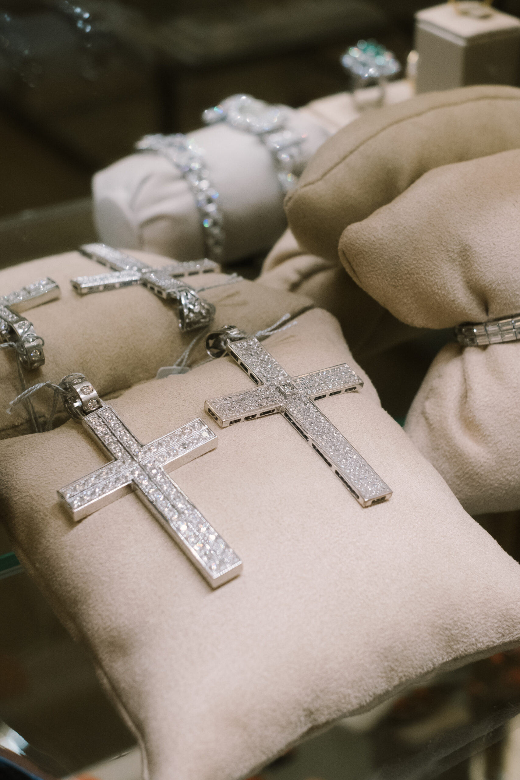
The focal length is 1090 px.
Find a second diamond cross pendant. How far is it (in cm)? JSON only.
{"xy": [295, 408], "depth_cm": 29.8}
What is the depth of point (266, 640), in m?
0.261
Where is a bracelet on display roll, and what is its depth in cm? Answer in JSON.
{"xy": [195, 181], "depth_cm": 39.9}
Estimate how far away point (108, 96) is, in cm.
47.6
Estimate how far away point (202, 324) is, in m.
0.326
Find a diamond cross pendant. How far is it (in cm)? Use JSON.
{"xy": [146, 480], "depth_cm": 28.3}
